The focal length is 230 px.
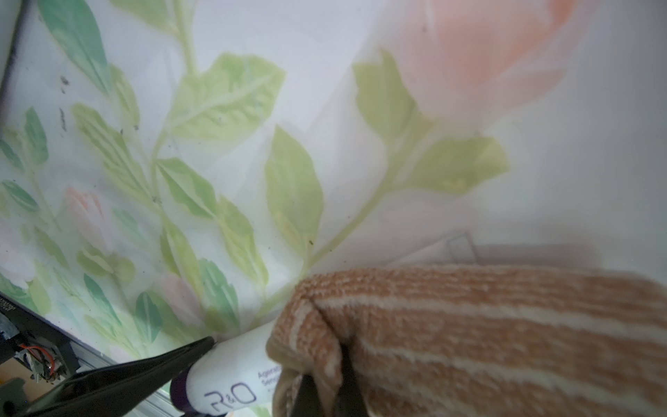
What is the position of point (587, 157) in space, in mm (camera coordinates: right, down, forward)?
(70, -14, 63)

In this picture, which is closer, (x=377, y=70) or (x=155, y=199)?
(x=377, y=70)

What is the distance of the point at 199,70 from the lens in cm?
9.1

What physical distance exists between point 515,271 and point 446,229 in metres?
0.022

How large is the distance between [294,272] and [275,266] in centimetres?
1.0

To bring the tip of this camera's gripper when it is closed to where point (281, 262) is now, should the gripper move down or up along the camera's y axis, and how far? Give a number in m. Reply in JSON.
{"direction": "up", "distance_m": 0.029}

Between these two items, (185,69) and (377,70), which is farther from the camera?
(185,69)

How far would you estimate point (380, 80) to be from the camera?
7.2cm

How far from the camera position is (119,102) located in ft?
0.361

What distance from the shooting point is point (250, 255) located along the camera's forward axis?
0.388ft

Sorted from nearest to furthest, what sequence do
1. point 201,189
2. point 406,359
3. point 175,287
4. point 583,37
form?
1. point 583,37
2. point 406,359
3. point 201,189
4. point 175,287

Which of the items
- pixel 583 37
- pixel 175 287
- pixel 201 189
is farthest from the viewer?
pixel 175 287

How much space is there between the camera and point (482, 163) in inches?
2.80

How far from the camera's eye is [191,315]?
6.23 inches

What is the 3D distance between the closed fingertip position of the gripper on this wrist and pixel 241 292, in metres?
0.062

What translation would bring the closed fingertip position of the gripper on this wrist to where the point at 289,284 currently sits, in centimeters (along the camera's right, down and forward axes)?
(-2.0, -1.8, 2.2)

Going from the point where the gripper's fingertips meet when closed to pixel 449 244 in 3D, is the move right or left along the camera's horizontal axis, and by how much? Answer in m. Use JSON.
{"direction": "right", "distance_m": 0.043}

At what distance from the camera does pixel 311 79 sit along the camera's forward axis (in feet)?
0.258

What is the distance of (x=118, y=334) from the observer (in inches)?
8.34

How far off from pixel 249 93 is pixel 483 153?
3.24 inches

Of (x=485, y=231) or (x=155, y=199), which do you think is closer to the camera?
(x=485, y=231)

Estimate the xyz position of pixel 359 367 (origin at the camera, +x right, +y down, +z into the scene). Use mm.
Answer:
(11, 51, 84)

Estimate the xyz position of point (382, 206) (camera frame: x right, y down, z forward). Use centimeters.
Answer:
(2.0, -0.3, 8.7)

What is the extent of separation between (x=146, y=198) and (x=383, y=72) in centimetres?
13.5

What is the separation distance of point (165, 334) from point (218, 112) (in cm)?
17.4

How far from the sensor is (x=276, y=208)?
10.3cm

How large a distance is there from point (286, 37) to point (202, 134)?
0.053m
